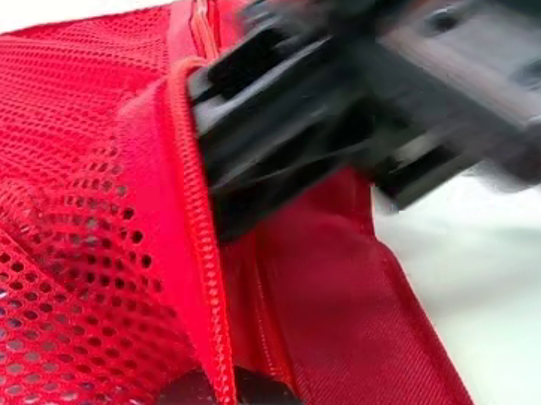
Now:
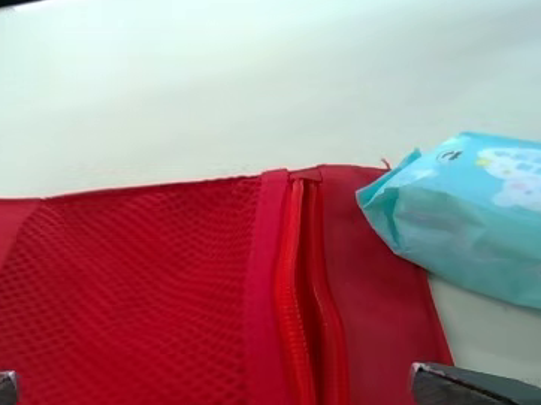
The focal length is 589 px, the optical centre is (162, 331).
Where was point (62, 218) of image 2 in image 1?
[0, 48]
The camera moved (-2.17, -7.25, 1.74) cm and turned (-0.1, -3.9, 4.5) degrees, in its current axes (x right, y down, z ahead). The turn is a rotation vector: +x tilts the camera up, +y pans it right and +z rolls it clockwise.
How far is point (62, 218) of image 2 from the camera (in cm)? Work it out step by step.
Same point in image 1: (0, 48)
Lens distortion: small
Without the rotation = (0, 48) rotated by (0.1, 3.9, -4.5) degrees = (21, 63)
Parallax in y = 63 − 218 = -155 px
Pixels from centre = 63 − 331 = -268 px
Depth = (focal length × move down − pixels from centre × move ahead) ÷ parallax = (589 × (-7.25) − (-268) × 1.74) ÷ (-155) = (-4270.25 − (-466.32)) ÷ (-155) = -3803.93 ÷ (-155) = 24.5 cm
